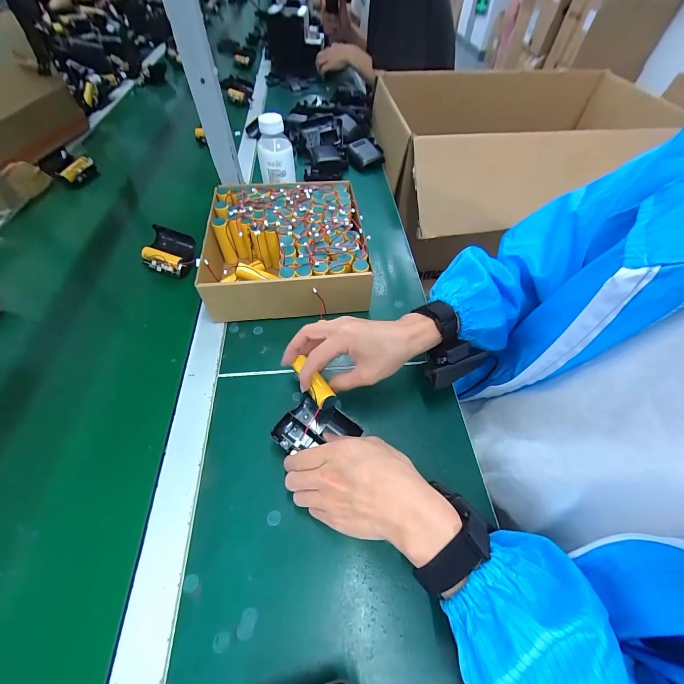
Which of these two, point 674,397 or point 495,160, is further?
point 495,160

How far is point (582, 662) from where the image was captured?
0.174m

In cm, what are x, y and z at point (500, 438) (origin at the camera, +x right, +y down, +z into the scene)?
(16.7, 10.2, 32.5)

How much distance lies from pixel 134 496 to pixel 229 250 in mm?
565

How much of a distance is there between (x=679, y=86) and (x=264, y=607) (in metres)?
2.924

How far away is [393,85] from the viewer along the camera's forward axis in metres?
0.829

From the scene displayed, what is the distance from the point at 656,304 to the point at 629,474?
104mm

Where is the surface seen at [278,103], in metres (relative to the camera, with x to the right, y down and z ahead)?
(-0.221, -0.836, 1.078)

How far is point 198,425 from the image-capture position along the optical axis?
35.3 cm

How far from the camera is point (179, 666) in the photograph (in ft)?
0.791

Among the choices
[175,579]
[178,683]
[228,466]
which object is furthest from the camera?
[228,466]

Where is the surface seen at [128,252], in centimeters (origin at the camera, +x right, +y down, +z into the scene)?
(-70.5, -29.5, 101.5)

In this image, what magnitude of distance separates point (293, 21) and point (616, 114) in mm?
1110

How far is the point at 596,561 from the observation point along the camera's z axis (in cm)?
21.4

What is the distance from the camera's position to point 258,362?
0.408 m

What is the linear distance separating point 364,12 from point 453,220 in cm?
199.1

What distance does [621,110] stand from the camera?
0.891 meters

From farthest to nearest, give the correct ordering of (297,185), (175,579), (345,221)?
1. (297,185)
2. (345,221)
3. (175,579)

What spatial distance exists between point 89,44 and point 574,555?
1.729 metres

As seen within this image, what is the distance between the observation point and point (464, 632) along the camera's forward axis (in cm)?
20.7

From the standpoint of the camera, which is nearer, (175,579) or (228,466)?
(175,579)

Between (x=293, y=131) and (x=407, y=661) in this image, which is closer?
(x=407, y=661)

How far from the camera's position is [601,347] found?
21.8 cm
